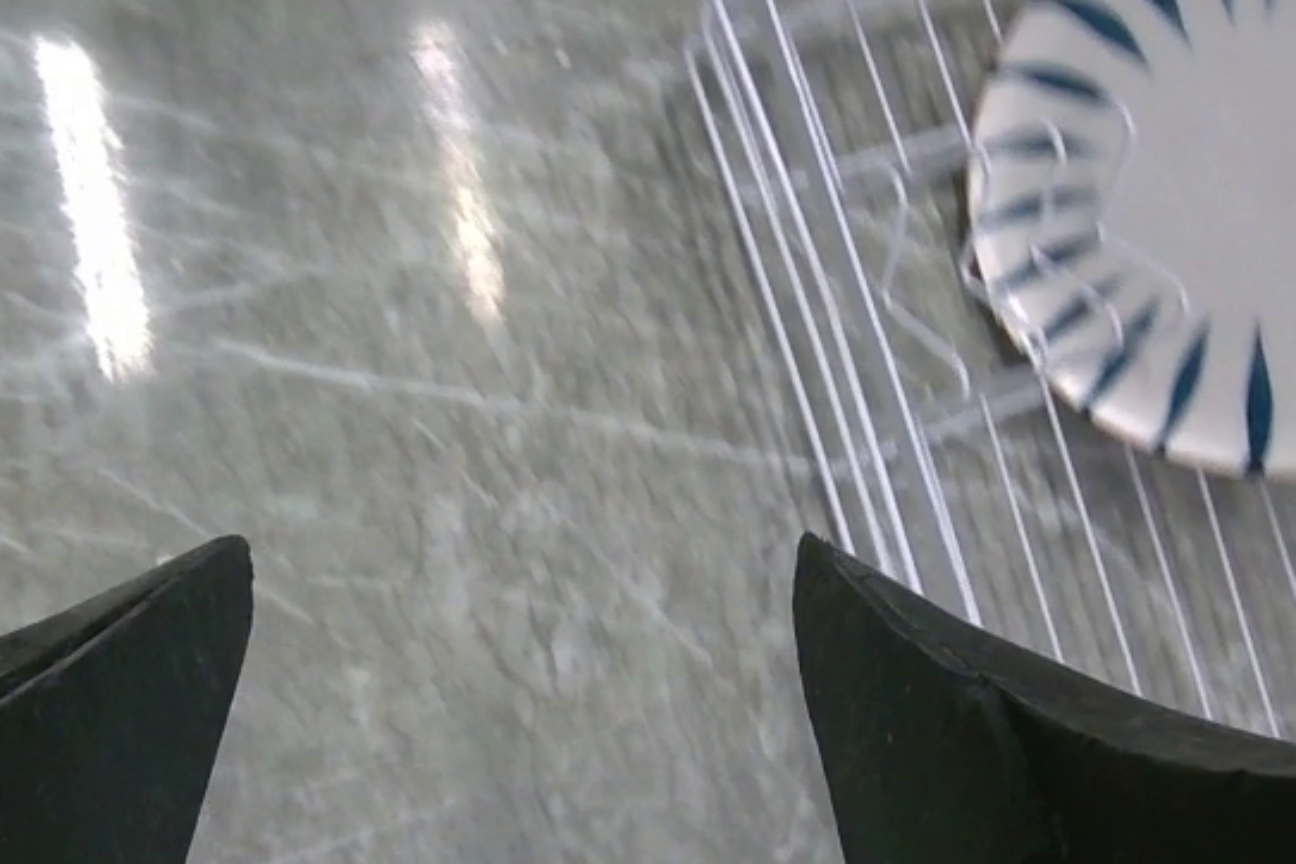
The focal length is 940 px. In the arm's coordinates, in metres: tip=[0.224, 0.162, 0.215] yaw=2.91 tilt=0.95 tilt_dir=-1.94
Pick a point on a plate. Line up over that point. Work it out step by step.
Plate: at (1134, 130)
Going straight down, the gripper lands at: (437, 525)
Gap right in the image ≈ 0.242 m
Gap up in the image ≈ 0.141 m
Image right, in the arm's axes = (cos(yaw), sin(yaw)) = (cos(2.91), sin(2.91)) = (-0.973, 0.230)
Image up, in the arm's axes = (-sin(yaw), cos(yaw)) = (-0.230, -0.973)
Move = gap right × image right + gap up × image up = 0.242 × (-0.973, 0.230) + 0.141 × (-0.230, -0.973) = (-0.268, -0.082) m
Goal = tip + move = (0.224, 0.162) + (-0.268, -0.082) = (-0.044, 0.080) m
Distance to move = √((-0.268)² + (-0.082)²) = 0.280 m
Lined up already (within 0.02 m)? 0.280 ≥ 0.02, so no
